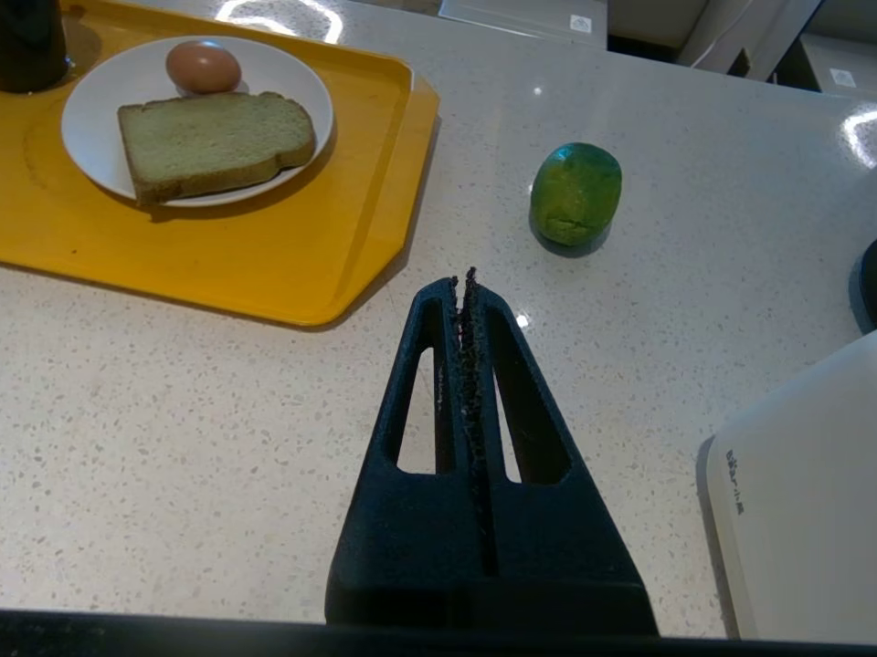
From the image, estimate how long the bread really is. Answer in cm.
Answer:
~13.5 cm
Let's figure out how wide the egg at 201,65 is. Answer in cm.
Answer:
~5.5 cm
